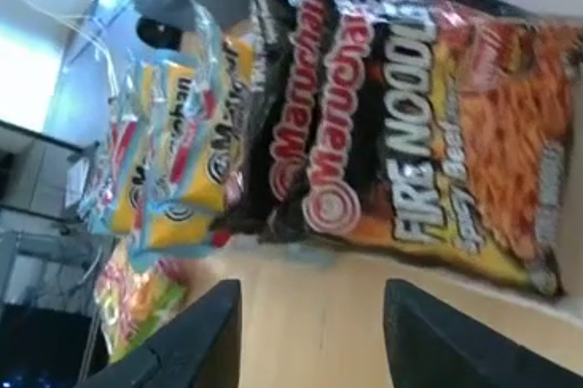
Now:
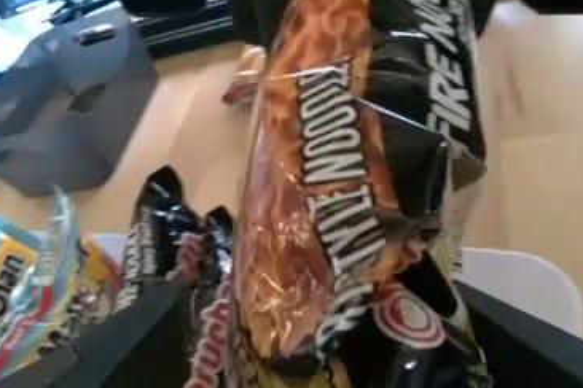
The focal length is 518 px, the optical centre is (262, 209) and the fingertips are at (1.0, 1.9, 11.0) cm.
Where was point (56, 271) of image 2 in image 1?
[210, 75]
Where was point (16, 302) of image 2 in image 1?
[188, 111]
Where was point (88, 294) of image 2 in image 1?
[242, 88]
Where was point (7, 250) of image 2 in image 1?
[178, 74]
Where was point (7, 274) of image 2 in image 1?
[182, 94]
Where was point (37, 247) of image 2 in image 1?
[195, 64]
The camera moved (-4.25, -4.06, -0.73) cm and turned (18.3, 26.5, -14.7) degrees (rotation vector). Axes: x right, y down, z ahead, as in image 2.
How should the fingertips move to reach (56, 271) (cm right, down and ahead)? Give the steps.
In image 1: (210, 75)
Lens distortion: small
Corrected for the turn = (210, 75) rotated by (-18.3, -26.5, 14.7) degrees = (-35, 193)
Parallax in x = -35 - 56 = -91 px
Pixels from centre = -35 - 262 = -297 px
Depth = (focal length × move right - pixels from centre × move ahead) / parallax = (518 × (-4.25) - (-297) × (-0.73)) / (-91) = (-2201.5 - 216.81) / (-91) = -2418.31 / (-91) = 26.6 cm
Right of the camera = (x - centre x) × depth / focal length = (56 - 262) × 26.6 / 518 = -10.6 cm
Down from the camera = (y - centre y) × depth / focal length = (271 - 209) × 26.6 / 518 = 3.2 cm
Offset = (right, down, depth) - fingertips = (-10.6, 3.2, 26.6) - (1.0, 1.9, 11.0) = (-11.6, 1.3, 15.6) cm
Between the fingers? no
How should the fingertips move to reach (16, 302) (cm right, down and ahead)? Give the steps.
In image 1: (188, 111)
Lens distortion: small
Corrected for the turn = (188, 111) rotated by (-18.3, -26.5, 14.7) degrees = (-79, 223)
Parallax in x = -79 - 16 = -95 px
Pixels from centre = -79 - 262 = -341 px
Depth = (focal length × move right - pixels from centre × move ahead) / parallax = (518 × (-4.25) - (-341) × (-0.73)) / (-95) = (-2201.5 - 248.93) / (-95) = -2450.43 / (-95) = 25.8 cm
Right of the camera ≈ -12.4 cm
Down from the camera ≈ 4.7 cm
Offset = (right, down, depth) - fingertips = (-12.4, 4.7, 25.8) - (1.0, 1.9, 11.0) = (-13.4, 2.8, 14.8) cm
Between the fingers? no
